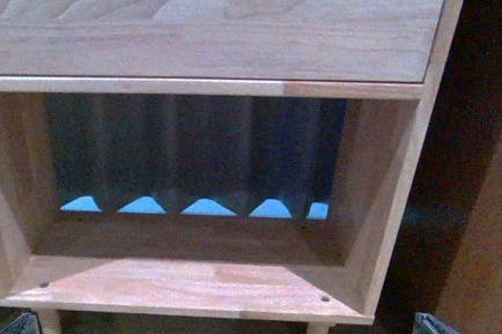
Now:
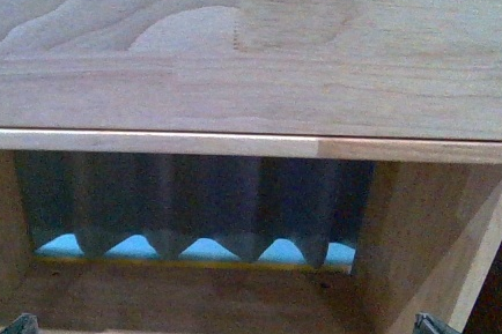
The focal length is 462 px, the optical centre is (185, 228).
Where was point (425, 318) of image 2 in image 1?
on the gripper
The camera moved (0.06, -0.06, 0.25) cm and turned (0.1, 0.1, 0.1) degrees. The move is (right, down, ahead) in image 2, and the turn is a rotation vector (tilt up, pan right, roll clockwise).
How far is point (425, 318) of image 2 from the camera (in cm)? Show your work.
Match in image 1: it moves with the camera, so can't triangulate
Estimated depth ≈ 9.7 cm
